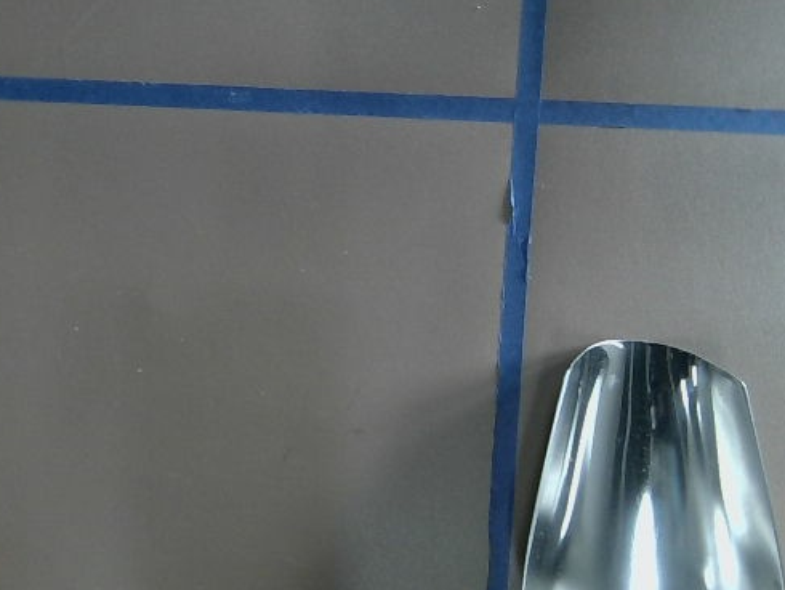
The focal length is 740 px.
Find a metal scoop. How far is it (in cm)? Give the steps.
Location: (654, 577)
Edges: (532, 523), (772, 523)
Apparent size = 772 - 532 = 240 px
Real size ≈ 9.4 cm
Distance from the camera = focal length * real size / apparent size = 740 * 9.4 / 240 = 29.0 cm
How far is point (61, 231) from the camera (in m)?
0.318
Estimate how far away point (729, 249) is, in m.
0.306
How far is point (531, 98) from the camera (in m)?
0.307
